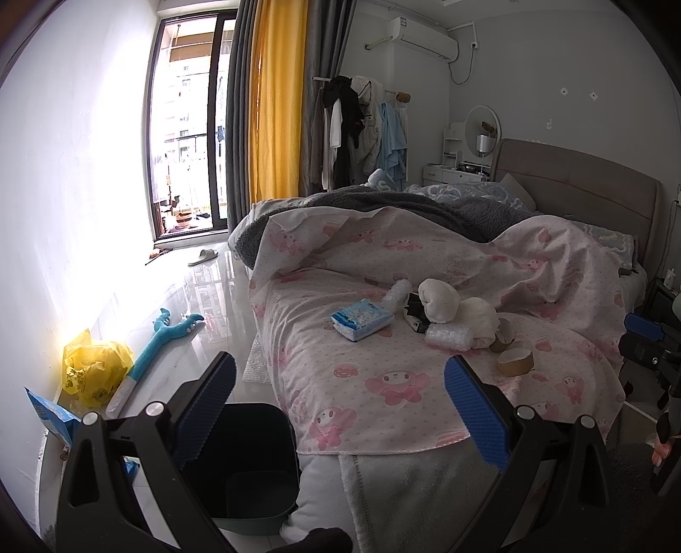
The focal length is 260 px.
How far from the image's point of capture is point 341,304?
42.3cm

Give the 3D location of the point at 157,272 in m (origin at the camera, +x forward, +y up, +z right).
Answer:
(1.540, 0.070, -1.283)

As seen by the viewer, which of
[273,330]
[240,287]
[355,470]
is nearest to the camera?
[355,470]

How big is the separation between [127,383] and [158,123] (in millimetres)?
2249

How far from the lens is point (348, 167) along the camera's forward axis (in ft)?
6.360

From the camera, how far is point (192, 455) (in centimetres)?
6.6

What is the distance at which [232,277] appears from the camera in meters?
1.507

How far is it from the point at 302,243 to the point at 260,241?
3.60 inches

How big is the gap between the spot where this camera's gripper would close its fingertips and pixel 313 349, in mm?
222

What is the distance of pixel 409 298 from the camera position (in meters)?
0.406

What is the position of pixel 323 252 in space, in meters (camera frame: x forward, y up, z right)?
(0.530, 0.060, -0.030)

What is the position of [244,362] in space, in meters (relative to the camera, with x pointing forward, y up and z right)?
(0.885, -0.296, -0.343)

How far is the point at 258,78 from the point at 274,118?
1.242 ft

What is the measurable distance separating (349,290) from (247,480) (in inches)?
20.83

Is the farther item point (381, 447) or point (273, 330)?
point (273, 330)

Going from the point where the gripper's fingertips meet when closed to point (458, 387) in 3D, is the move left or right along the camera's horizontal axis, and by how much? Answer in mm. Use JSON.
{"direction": "right", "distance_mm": 51}

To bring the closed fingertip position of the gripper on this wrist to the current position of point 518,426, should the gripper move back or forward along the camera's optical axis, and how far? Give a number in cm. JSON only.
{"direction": "back", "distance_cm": 7.1}

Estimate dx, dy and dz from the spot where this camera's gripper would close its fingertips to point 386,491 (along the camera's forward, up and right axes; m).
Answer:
(0.041, -0.148, 0.042)

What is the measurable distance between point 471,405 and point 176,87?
2.843m

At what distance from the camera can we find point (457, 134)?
7.478 ft

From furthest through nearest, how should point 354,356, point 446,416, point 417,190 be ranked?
1. point 417,190
2. point 354,356
3. point 446,416

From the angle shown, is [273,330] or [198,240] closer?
[273,330]

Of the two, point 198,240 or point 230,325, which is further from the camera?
point 198,240

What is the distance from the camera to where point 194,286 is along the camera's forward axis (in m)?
1.384

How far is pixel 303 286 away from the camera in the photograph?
0.492m

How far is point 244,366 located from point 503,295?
83.3 centimetres

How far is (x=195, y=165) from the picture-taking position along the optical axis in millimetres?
2132
